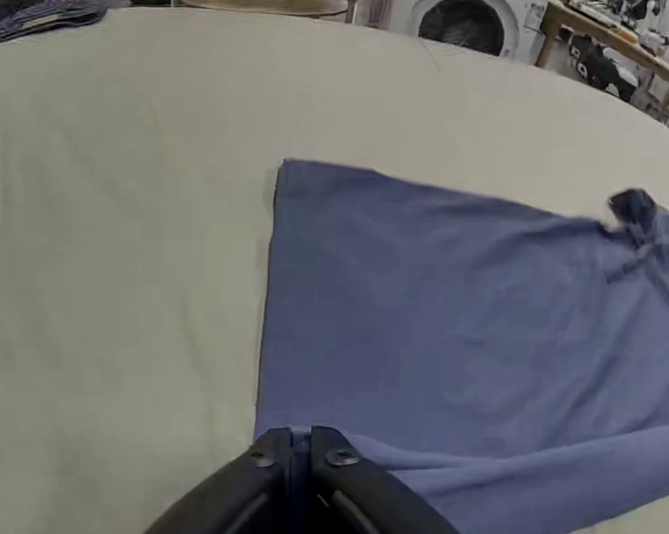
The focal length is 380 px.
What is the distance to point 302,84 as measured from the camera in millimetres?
495

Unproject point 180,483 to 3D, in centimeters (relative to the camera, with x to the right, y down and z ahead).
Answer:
(-8.2, 12.0, 17.6)

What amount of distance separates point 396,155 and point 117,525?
1.367ft

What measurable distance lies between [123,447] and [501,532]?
21.4 cm

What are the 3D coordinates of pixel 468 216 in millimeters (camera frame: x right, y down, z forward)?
(130, -49, 356)

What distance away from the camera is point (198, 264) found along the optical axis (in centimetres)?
26.8

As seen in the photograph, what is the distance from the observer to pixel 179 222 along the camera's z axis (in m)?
0.29

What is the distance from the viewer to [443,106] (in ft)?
1.76

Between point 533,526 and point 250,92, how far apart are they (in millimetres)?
514

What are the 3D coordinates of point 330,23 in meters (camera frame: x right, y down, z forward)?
(0.003, -0.545, 0.746)

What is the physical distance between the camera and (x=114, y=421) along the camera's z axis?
18.5cm

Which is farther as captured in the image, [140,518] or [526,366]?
[526,366]

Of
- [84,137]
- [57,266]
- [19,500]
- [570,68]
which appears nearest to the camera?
[19,500]

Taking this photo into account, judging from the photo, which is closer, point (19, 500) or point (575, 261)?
point (19, 500)

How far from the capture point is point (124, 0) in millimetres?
2819

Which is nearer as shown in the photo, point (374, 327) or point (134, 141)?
point (374, 327)

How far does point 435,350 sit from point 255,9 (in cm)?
147.4

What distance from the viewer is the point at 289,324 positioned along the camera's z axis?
0.26 metres

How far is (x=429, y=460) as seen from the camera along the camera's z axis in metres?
0.19

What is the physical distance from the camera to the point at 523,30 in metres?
1.19

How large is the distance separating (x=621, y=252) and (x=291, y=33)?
26.23 inches

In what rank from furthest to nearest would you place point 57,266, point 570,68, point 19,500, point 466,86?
point 570,68
point 466,86
point 57,266
point 19,500

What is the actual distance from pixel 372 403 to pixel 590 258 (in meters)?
0.30
